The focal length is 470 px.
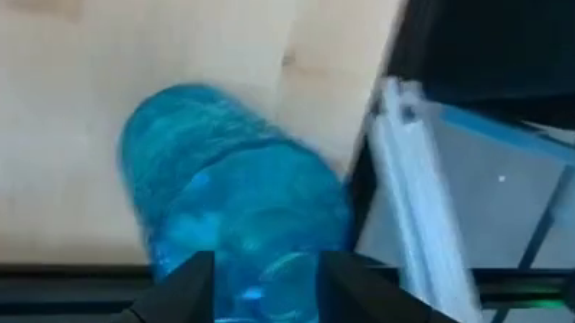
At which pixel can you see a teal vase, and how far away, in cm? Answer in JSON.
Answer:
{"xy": [234, 209], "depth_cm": 12.4}

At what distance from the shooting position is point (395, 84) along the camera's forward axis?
248 mm

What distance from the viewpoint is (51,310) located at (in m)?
0.188

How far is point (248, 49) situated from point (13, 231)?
129 millimetres

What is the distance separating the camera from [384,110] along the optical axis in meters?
0.242

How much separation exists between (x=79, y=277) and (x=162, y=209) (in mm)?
96

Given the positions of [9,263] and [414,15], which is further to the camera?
[414,15]

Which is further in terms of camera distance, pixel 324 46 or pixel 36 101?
pixel 324 46

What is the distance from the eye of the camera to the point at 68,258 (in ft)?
0.655

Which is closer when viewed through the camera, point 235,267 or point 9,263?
point 235,267

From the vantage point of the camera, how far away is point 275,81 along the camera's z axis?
222mm

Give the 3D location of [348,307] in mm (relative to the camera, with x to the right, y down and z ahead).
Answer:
(11, 26, 84)

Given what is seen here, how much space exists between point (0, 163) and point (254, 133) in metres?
0.109

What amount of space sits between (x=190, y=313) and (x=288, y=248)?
0.164 feet

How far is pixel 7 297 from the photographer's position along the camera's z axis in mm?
178

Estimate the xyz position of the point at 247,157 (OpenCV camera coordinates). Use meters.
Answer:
(-0.012, -0.001, 0.131)

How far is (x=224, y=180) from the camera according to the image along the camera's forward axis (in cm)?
12.8

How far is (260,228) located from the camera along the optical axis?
12.1 centimetres
